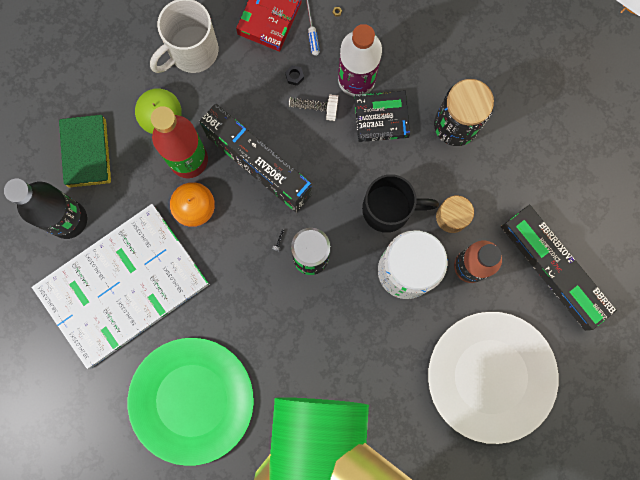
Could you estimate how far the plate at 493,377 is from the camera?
1.29 m

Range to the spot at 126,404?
1.29 m

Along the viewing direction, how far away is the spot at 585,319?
1.27 m

